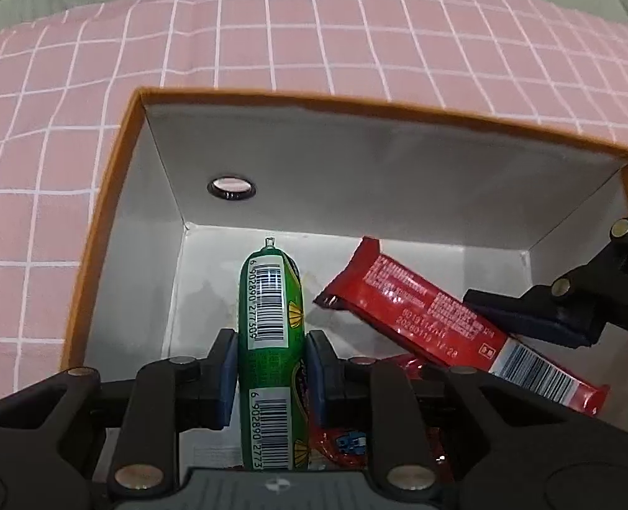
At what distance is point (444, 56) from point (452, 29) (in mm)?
39

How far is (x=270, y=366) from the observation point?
0.138 meters

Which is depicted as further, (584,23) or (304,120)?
(584,23)

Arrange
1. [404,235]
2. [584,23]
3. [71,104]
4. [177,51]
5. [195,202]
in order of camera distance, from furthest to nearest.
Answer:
[584,23]
[177,51]
[71,104]
[404,235]
[195,202]

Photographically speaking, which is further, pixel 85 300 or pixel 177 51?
pixel 177 51

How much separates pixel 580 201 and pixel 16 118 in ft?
1.162

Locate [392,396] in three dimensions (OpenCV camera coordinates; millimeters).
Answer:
(16, 28, 87)

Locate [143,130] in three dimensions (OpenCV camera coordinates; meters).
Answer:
(-0.063, -0.046, 0.159)

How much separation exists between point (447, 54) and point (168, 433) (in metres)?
0.339

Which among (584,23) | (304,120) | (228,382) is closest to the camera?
(228,382)

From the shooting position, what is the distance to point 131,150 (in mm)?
151

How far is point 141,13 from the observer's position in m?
0.317

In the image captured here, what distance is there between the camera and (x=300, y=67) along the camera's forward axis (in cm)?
30.2

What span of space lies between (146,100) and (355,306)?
107mm

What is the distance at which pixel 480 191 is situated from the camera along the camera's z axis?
0.202 metres

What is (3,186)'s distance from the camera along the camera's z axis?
0.245m

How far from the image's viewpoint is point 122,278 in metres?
0.156

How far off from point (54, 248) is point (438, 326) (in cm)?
20.9

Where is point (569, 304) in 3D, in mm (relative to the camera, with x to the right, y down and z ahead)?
(78, 16, 125)

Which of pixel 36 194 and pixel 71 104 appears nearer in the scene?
pixel 36 194

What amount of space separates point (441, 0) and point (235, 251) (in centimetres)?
29.3

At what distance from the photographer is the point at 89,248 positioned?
125mm

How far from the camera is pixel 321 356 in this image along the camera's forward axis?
11.9cm
